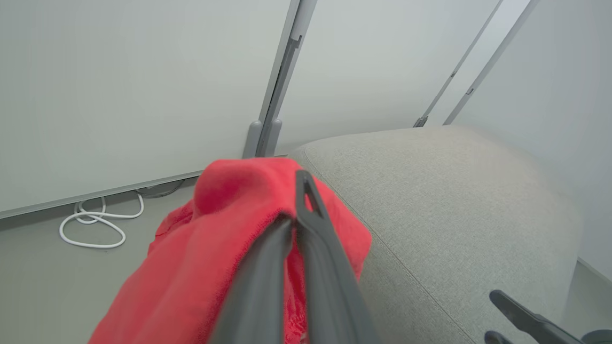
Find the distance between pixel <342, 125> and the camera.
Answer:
109.1 cm.
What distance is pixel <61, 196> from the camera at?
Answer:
56.2 cm.
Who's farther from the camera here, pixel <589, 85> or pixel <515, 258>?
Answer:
Pixel <589, 85>.
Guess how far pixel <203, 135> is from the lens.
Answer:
69.8 cm.
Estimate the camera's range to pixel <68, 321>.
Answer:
47.5 cm.
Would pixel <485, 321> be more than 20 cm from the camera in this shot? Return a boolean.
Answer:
True
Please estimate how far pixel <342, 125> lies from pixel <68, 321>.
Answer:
99.2 cm.
